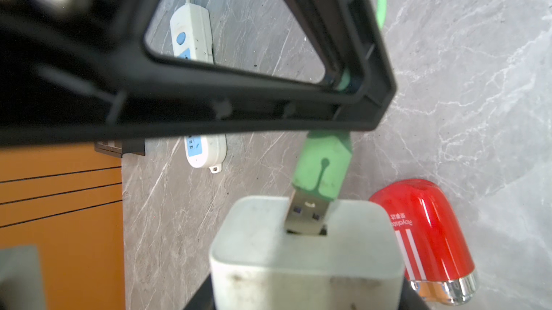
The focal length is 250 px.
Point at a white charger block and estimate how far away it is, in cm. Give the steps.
Position in the image: (304, 257)
Edge pixels: (211, 274), (403, 274)
Size in pixels = 403 - 211 = 192 px
Real size ≈ 5.1 cm
Depth = focal length * real size / size in pixels = 250 * 5.1 / 192 = 6.6 cm
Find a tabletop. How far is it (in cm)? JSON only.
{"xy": [512, 68], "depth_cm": 14.5}
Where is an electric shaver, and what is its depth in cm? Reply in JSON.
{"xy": [424, 238], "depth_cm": 14.6}
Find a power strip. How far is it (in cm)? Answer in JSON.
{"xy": [206, 151], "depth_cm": 28.7}
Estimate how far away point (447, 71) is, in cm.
16.4
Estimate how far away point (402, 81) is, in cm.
18.2
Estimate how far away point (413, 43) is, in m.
0.176
